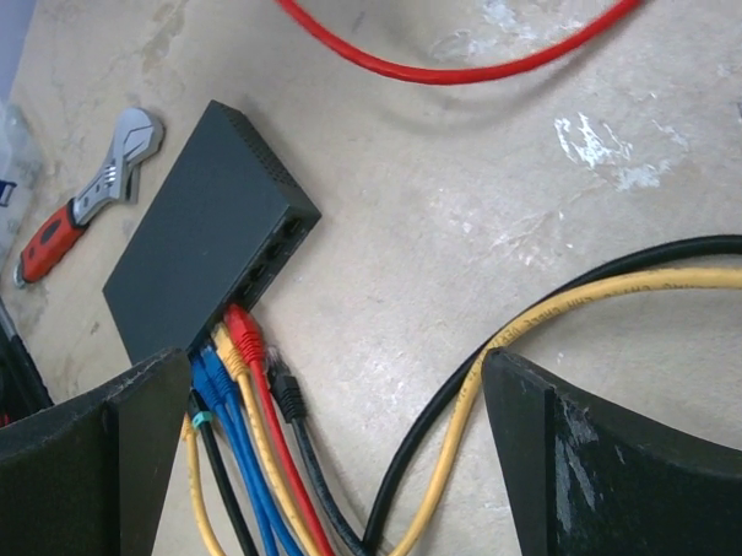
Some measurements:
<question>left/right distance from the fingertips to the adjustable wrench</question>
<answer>6.6 inches to the left</answer>
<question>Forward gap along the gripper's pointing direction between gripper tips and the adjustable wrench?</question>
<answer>about 9.9 inches</answer>
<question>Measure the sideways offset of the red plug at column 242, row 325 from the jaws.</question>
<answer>2.0 inches to the left</answer>
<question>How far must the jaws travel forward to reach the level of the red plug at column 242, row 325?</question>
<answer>about 4.1 inches</answer>
